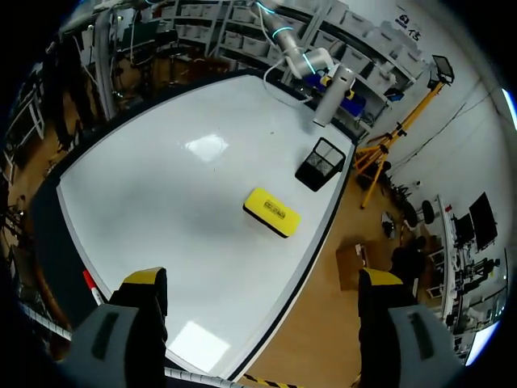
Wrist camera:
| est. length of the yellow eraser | 107mm |
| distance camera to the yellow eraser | 317mm |
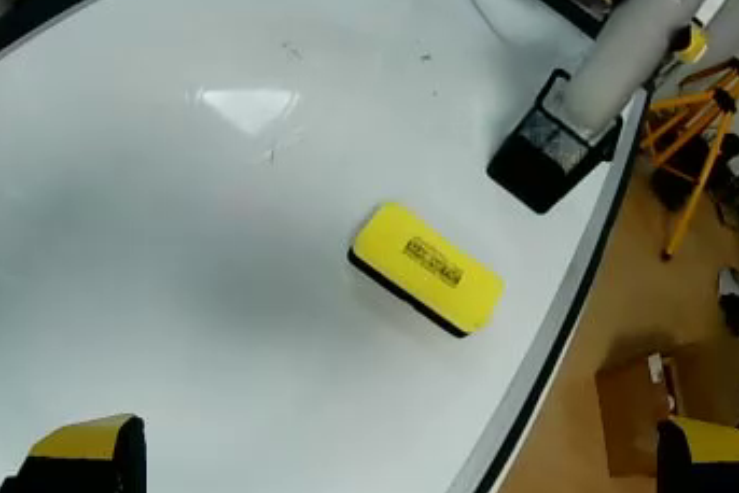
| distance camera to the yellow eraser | 318mm |
